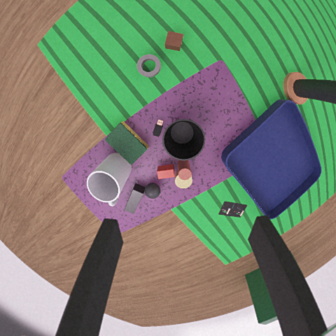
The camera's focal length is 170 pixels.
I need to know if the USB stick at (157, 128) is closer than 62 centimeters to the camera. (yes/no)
yes
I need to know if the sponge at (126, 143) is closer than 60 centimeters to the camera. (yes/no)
yes
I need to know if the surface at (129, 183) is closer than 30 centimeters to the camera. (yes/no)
no
